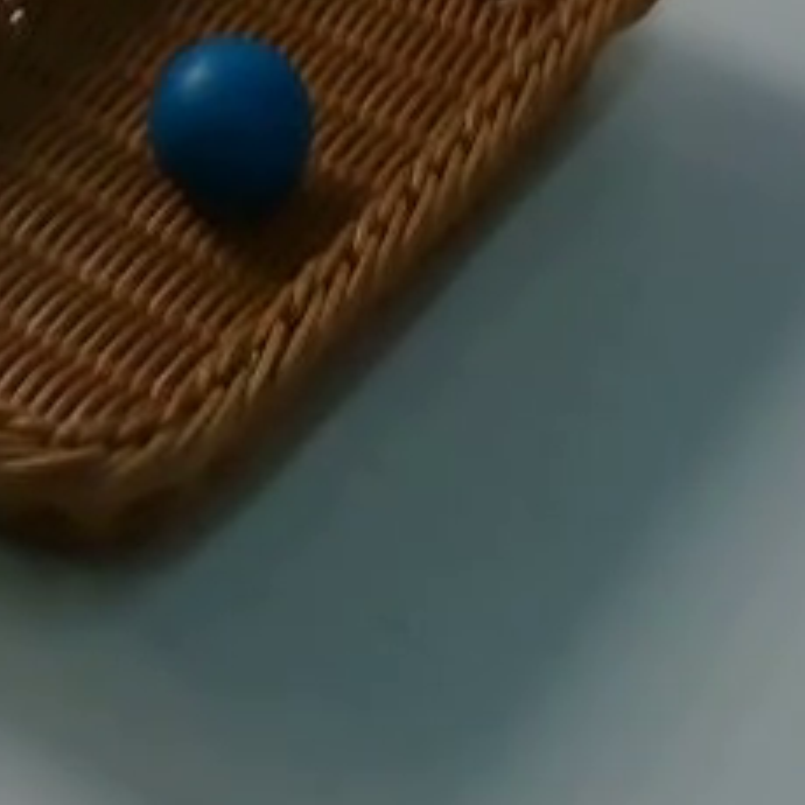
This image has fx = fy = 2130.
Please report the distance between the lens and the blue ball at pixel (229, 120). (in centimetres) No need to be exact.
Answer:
about 54 centimetres
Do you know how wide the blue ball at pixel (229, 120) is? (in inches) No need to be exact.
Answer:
about 2 inches
